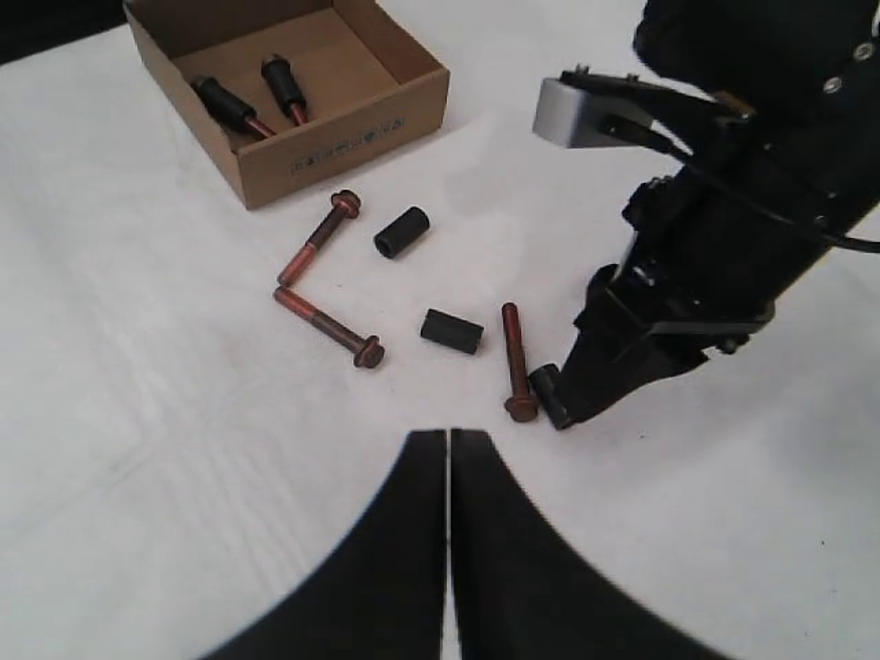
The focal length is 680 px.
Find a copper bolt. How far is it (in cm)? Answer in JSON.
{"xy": [520, 404], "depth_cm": 37.3}
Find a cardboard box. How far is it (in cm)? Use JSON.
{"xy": [352, 123], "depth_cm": 42.4}
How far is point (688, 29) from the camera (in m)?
0.222
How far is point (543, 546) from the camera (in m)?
0.079
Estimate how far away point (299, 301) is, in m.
0.394
